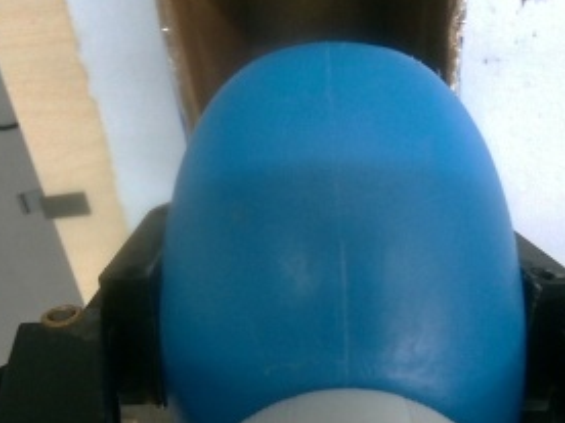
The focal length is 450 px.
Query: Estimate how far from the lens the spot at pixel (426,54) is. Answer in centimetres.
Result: Approximately 17.7 cm.
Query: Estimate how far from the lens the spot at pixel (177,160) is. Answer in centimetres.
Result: Approximately 34.8 cm.
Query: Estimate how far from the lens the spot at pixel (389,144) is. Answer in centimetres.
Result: Approximately 7.2 cm.
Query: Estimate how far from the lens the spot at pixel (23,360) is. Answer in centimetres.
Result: Approximately 6.0 cm.
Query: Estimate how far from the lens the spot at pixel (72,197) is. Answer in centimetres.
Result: Approximately 38.4 cm.
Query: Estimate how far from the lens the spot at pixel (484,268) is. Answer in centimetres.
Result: Approximately 7.0 cm.
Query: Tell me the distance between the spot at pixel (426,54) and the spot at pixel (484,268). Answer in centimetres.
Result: Around 13.1 cm, point to point.
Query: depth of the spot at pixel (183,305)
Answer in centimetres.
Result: 7.1 cm from the camera.
